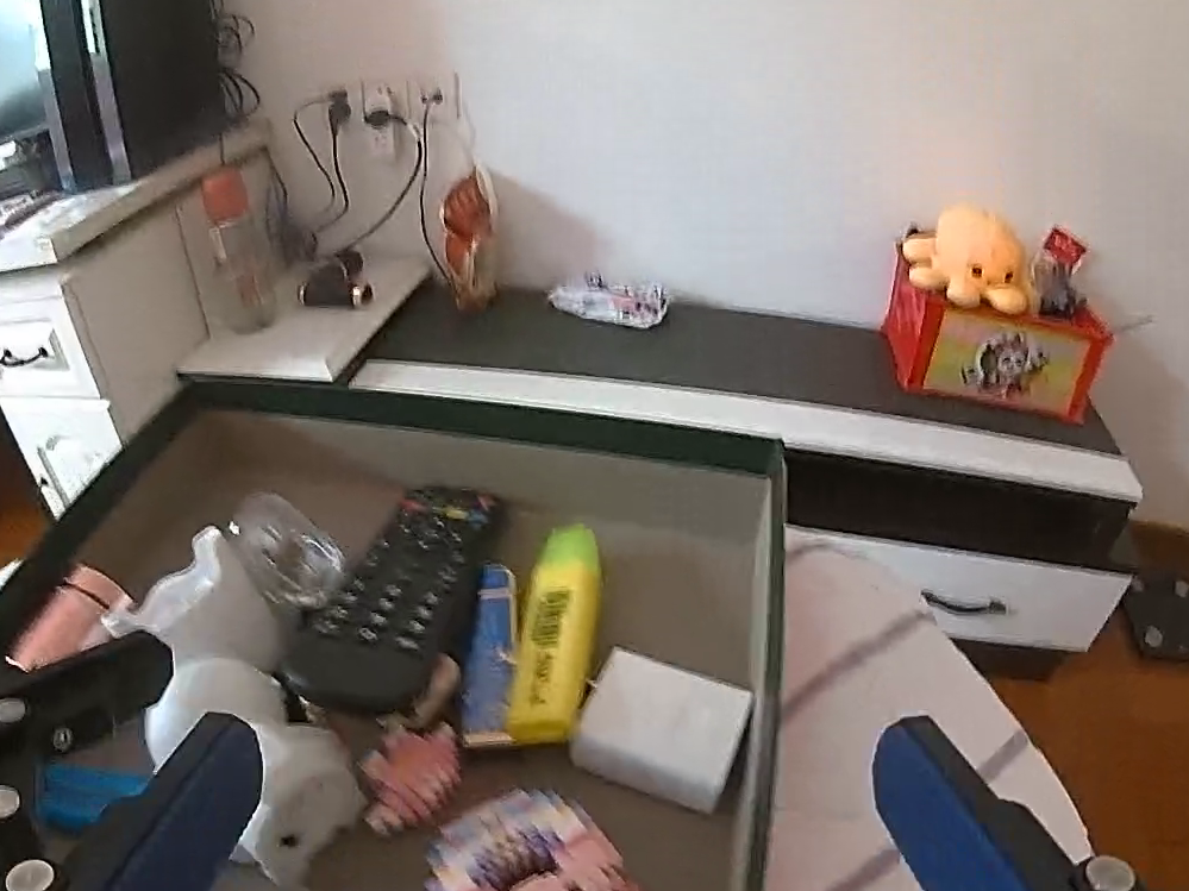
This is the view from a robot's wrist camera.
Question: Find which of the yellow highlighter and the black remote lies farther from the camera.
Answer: yellow highlighter

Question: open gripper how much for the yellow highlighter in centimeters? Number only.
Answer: 2.5

